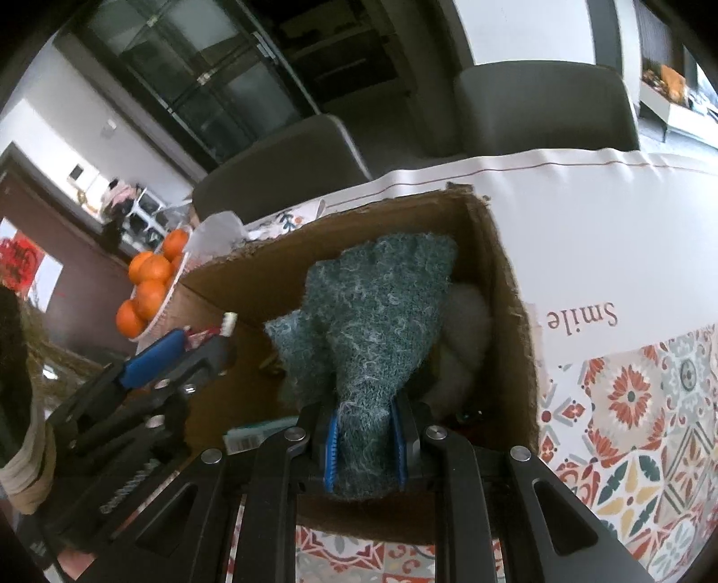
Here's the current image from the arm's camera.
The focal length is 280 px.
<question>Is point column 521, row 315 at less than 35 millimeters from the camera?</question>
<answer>no</answer>
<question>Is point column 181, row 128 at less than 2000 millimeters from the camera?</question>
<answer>yes</answer>
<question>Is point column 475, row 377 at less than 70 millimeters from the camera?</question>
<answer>no</answer>
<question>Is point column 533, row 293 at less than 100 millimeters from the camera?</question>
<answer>no</answer>
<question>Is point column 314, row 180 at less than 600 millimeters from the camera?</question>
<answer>yes</answer>
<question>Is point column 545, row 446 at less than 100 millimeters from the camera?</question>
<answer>no</answer>
